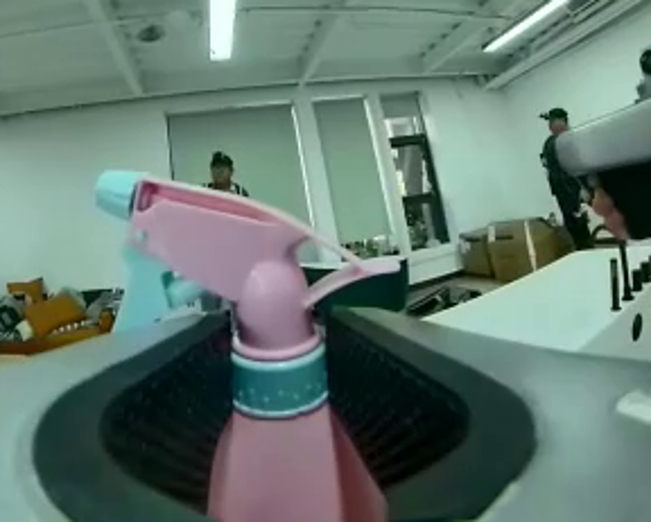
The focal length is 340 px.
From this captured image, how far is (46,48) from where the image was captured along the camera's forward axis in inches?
77.59

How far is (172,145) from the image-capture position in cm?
352.5

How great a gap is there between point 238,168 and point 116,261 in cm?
174.3

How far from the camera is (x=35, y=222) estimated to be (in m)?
2.966

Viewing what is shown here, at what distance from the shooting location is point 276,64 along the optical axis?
11.354ft

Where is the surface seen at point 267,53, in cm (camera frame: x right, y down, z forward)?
(-57.3, -218.8, 312.7)

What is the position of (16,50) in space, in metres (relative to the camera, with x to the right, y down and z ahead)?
(-2.706, -1.660, 1.846)

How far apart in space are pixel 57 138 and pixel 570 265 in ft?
15.678

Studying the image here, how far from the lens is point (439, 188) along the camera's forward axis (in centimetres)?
458.7

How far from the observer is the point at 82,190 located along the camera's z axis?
312.3 cm

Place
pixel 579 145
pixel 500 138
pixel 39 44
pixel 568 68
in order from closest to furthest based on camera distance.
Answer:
pixel 579 145 < pixel 39 44 < pixel 568 68 < pixel 500 138

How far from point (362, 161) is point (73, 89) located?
143.44 inches

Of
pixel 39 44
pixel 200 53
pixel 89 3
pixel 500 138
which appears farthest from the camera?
pixel 500 138

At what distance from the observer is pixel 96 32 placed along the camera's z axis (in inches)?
78.49

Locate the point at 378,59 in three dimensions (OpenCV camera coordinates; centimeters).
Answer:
(76.8, -251.4, 388.1)

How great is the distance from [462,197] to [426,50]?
205.9cm

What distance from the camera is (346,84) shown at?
4107 mm

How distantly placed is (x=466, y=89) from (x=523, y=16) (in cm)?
199.4

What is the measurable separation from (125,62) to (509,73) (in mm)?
4981

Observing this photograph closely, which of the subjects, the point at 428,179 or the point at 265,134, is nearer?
the point at 265,134

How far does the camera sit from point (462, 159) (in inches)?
183.35

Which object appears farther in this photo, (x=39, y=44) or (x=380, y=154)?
(x=380, y=154)

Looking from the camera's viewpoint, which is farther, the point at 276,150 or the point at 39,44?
the point at 276,150
